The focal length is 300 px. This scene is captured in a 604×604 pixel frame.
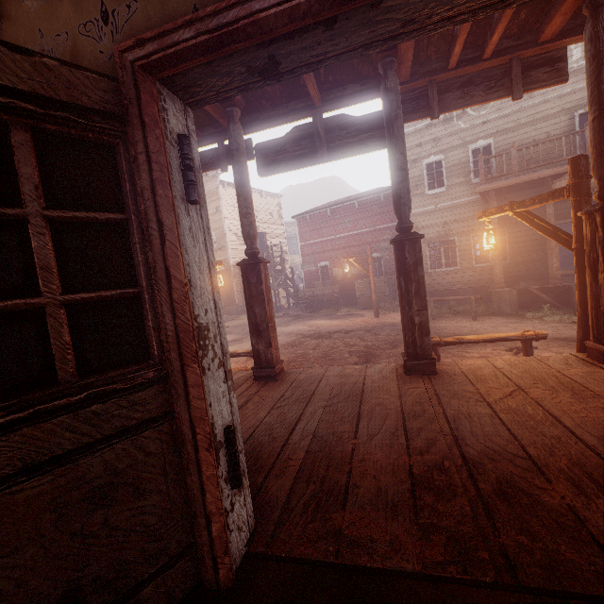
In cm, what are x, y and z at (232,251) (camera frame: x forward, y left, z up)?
(2533, 582, 423)

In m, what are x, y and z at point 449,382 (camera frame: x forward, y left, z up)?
(3.27, -1.60, -0.87)

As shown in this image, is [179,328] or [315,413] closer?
[179,328]

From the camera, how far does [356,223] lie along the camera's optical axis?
20453mm

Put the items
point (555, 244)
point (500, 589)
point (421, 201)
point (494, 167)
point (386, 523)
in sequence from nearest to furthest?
1. point (500, 589)
2. point (386, 523)
3. point (555, 244)
4. point (494, 167)
5. point (421, 201)

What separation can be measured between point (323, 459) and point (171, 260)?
1.75m

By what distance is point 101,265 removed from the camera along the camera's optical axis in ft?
4.76

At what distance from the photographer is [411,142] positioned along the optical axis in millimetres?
15141

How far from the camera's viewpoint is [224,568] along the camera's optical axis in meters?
1.33

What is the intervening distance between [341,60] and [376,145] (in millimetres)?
3253

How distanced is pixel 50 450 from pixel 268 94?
178 inches

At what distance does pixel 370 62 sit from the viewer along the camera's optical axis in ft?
12.2

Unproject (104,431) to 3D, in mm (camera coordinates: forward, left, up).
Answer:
(1128, 738, -485)

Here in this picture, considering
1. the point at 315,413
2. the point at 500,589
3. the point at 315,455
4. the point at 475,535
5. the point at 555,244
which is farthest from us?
the point at 555,244

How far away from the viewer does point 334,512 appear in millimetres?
1671

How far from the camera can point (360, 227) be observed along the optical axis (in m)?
20.3

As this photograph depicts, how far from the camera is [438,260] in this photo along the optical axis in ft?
69.6

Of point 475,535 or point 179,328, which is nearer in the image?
point 179,328

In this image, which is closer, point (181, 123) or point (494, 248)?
point (181, 123)

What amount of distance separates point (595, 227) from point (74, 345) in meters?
4.58

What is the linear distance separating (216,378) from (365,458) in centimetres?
132

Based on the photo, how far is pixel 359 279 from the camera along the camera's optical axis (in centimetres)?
1884

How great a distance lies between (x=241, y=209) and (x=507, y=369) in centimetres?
376
